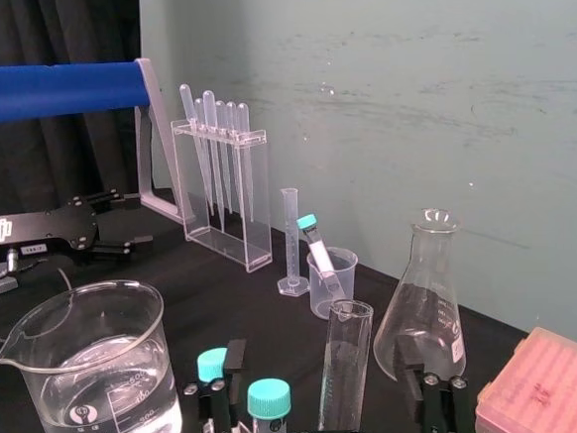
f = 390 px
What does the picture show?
A black-covered table holds lab items including a beaker of clear liquid, a conical flask, a rack of test tubes and capped vials, with robotic parts in view.

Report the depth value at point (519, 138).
Its depth is about 58.9cm.

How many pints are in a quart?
Two pints

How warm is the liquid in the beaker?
I can't tell its temperature from a photo.

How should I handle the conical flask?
Grip it gently but securely and keep it upright, since it looks like fragile glass.

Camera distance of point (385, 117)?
Somewhere near 75.3cm.

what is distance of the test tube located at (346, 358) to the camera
Approximately 16.0cm.

